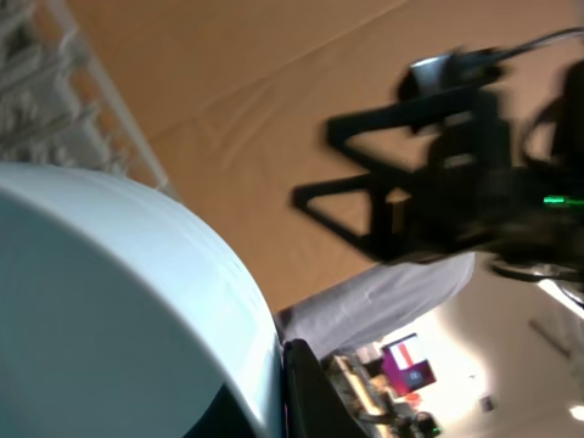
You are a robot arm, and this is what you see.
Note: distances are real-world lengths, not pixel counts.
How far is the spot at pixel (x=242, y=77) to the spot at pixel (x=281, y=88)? 6.5 centimeters
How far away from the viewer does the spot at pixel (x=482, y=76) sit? 24.1 centimeters
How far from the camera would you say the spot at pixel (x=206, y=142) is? 65.7 centimeters
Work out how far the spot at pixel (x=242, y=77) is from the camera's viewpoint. 62.9 centimeters
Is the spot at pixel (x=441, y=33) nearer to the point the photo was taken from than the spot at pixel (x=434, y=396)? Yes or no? yes
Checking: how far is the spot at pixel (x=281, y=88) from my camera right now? 64.1 centimeters
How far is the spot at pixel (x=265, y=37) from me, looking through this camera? 61.4 centimeters
